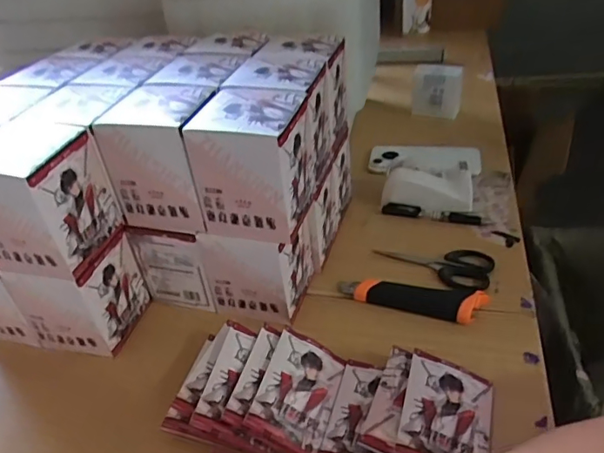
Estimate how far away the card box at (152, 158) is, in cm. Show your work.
Opposite edges: (154, 84), (154, 229)
Physical size: about 13.9 cm
Size in the image = 229 - 84 = 145 px
Focal length: about 520 px
Depth = focal length * physical size / size in the image = 520 * 13.9 / 145 = 49.8 cm
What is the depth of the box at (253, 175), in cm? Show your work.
Opposite edges: (245, 87), (245, 239)
Physical size: about 13.7 cm
Size in the image = 239 - 87 = 152 px
Depth = focal length * physical size / size in the image = 520 * 13.7 / 152 = 46.9 cm
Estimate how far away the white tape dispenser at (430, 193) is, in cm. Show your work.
Opposite edges: (381, 205), (481, 217)
Physical size: about 12.7 cm
Size in the image = sqrt((481 - 381)^2 + (217 - 205)^2) = 101 px
Depth = focal length * physical size / size in the image = 520 * 12.7 / 101 = 65.4 cm
